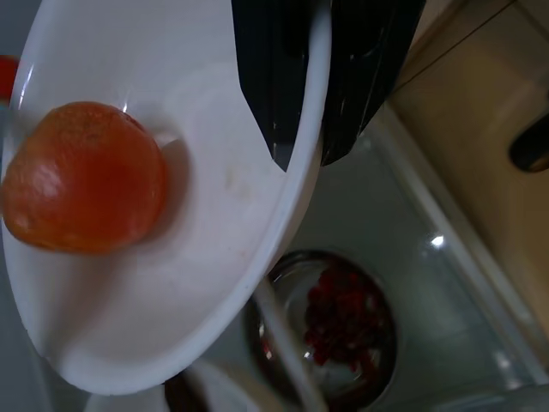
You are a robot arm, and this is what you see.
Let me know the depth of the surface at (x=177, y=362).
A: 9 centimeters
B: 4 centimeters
A: 9 centimeters
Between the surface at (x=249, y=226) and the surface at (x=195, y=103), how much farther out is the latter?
3 centimeters
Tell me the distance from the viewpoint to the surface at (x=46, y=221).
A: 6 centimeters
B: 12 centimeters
B: 12 centimeters
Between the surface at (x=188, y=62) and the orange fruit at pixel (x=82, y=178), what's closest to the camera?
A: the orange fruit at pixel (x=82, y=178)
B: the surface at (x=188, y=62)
A: the orange fruit at pixel (x=82, y=178)
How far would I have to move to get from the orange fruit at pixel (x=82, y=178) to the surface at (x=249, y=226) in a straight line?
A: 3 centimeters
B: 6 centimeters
B: 6 centimeters
